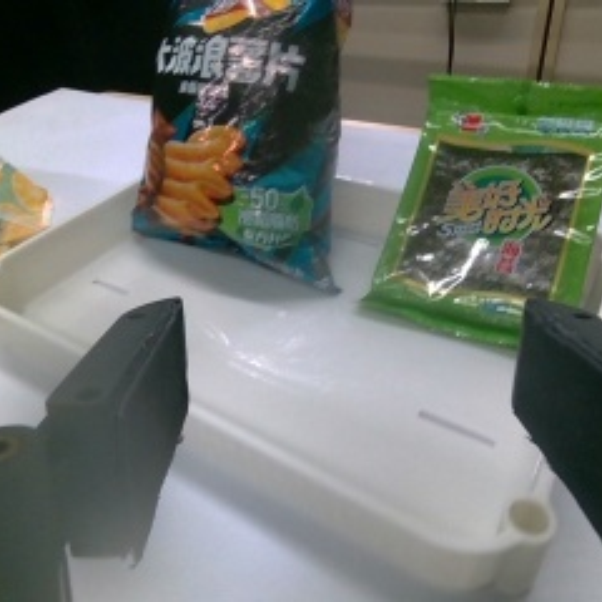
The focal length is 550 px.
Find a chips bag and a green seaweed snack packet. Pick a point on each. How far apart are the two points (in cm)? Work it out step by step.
Chips bag: pixel (247, 94), depth ~ 29.0 cm
Green seaweed snack packet: pixel (492, 232), depth ~ 29.8 cm
Gap across the image ~ 15.2 cm
Depth gap = 29.8 - 29.0 = 0.8 cm
Straight-line distance = sqrt(gap across the image**2 + depth gap**2) = sqrt(15.2**2 + 0.8**2) = 15.2 cm
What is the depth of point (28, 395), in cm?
28.5
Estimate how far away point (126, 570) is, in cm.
20.7
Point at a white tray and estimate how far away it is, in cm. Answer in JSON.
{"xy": [352, 417], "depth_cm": 25.4}
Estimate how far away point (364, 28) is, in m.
1.509
